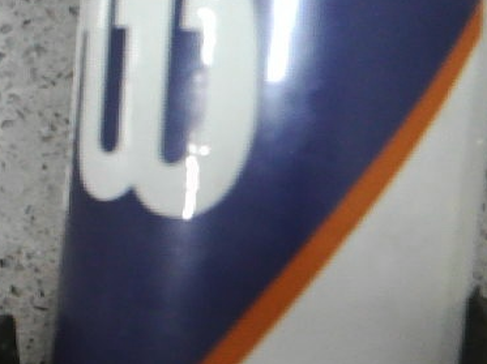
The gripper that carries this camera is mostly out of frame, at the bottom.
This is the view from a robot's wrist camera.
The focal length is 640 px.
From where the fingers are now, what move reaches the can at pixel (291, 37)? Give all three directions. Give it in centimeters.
Right 0.5 centimetres; up 5.9 centimetres; back 1.3 centimetres.

